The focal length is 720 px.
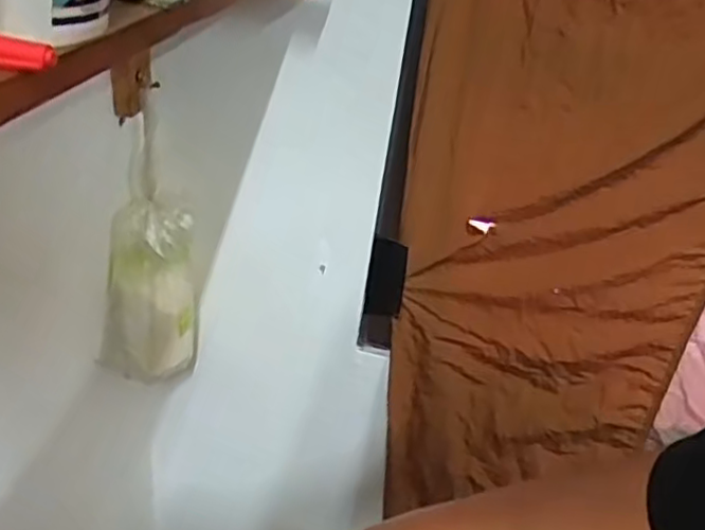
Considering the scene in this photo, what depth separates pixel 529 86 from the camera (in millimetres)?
737

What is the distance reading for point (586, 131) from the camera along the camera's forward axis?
754 mm

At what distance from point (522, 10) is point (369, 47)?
7.82 inches

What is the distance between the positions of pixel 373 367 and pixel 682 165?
17.77 inches

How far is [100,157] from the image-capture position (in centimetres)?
80.3

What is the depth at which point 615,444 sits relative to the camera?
2.990 ft

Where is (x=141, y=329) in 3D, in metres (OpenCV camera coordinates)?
(-0.259, 0.079, 0.886)

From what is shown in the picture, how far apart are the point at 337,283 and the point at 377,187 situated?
149 millimetres

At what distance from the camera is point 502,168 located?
795 millimetres

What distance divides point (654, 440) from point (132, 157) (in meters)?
0.71

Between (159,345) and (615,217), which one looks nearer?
(615,217)

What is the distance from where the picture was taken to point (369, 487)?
100.6 centimetres

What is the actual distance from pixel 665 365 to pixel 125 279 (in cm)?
64.8

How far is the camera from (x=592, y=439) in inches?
36.19

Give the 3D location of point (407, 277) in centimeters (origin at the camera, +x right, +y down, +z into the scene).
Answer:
(6.7, 1.5, 89.4)

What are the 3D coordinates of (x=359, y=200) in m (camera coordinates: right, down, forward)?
(0.008, -0.076, 0.854)

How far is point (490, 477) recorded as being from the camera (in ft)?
3.27

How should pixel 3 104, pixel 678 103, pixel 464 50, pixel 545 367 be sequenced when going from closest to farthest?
pixel 3 104 → pixel 464 50 → pixel 678 103 → pixel 545 367

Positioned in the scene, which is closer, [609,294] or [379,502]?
[609,294]

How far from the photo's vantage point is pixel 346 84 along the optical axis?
0.78 m

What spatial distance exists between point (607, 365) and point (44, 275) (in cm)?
65.9

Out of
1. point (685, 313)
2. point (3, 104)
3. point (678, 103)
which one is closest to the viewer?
point (3, 104)

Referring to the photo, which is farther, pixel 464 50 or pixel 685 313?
pixel 685 313
